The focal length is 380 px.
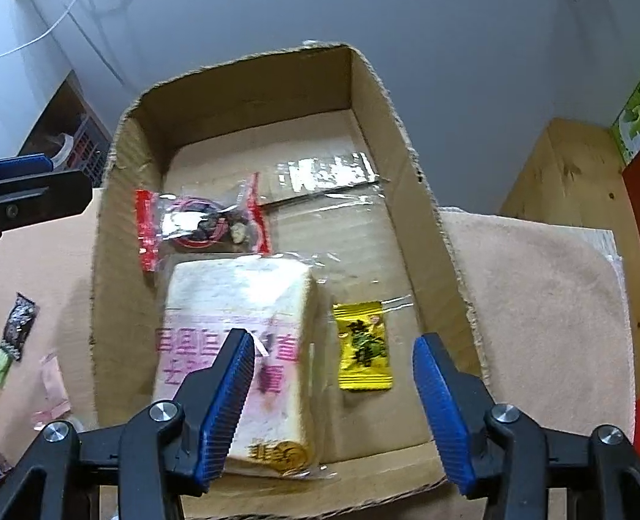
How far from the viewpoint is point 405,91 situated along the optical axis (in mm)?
595

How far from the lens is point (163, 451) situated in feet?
0.217

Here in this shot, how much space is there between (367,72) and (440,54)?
39.5 centimetres

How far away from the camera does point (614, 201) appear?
0.489 metres

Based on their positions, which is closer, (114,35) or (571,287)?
(571,287)

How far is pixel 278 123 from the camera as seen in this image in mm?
276

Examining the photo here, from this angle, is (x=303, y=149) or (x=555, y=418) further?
(x=303, y=149)

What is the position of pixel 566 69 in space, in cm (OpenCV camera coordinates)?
(41.2, -31.4, 47.0)

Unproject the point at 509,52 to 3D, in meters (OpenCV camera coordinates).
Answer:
(0.300, -0.326, 0.475)

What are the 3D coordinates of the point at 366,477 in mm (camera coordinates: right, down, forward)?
(20, 99, 150)

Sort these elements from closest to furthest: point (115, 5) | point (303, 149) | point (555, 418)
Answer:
point (555, 418), point (303, 149), point (115, 5)

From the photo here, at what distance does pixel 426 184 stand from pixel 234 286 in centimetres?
10.6

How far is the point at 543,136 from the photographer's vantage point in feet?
1.995

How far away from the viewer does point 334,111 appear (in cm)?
27.5

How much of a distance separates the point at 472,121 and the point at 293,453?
66.2cm

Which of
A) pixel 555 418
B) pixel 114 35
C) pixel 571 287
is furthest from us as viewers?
pixel 114 35

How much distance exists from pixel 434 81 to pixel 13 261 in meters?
0.638

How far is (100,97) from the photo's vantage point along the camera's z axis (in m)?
0.674

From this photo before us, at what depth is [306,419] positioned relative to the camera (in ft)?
0.530

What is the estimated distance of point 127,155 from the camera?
0.717 feet

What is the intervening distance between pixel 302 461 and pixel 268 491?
0.93 inches

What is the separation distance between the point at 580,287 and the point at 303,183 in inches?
7.80
